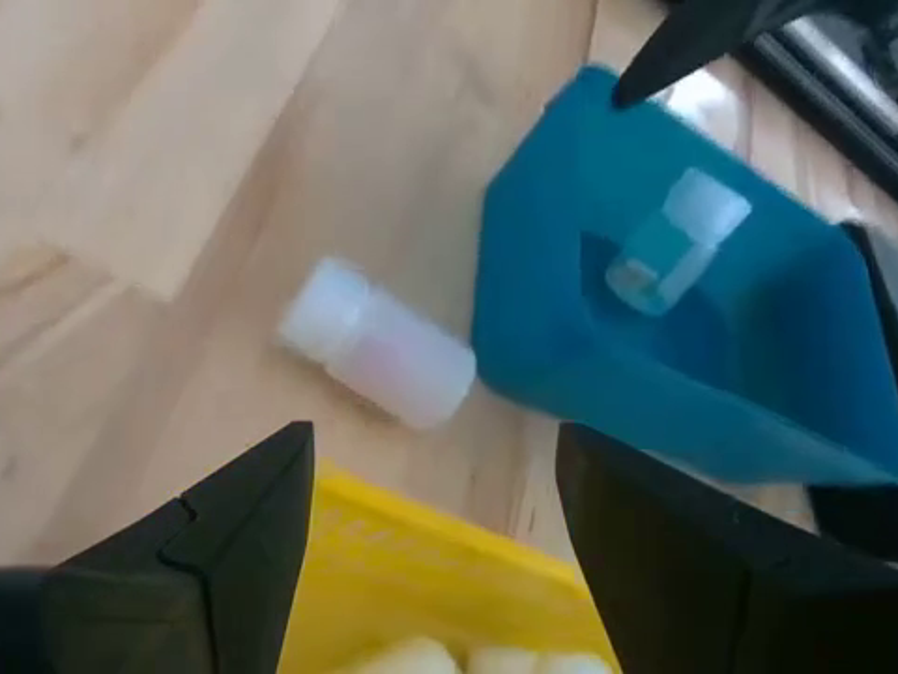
Q1. Would you say the teal bin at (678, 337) is less than 20 inches from the gripper's fingertips?
A1. yep

